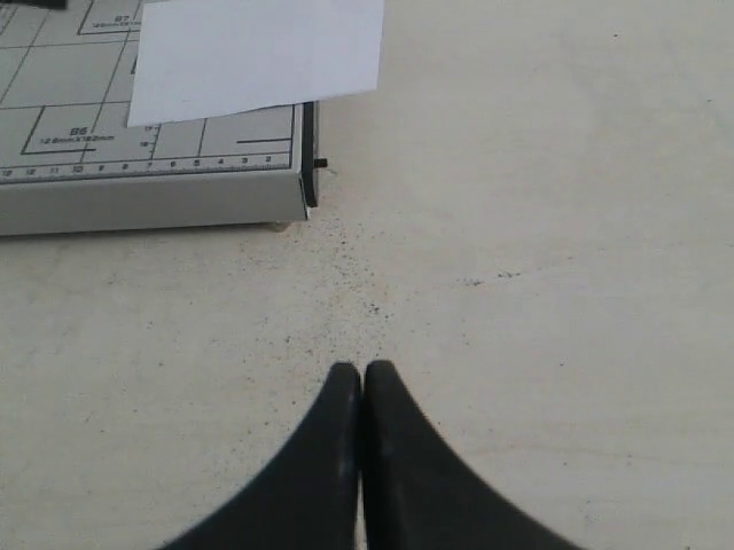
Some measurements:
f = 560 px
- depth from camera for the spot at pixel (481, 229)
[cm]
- That's 26 centimeters.
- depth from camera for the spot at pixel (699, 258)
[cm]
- That's 24 centimeters.
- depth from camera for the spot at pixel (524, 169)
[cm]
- That's 28 centimeters.
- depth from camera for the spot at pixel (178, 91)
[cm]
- That's 27 centimeters.
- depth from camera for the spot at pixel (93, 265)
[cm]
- That's 26 centimeters.
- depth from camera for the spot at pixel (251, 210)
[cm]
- That's 25 centimeters.
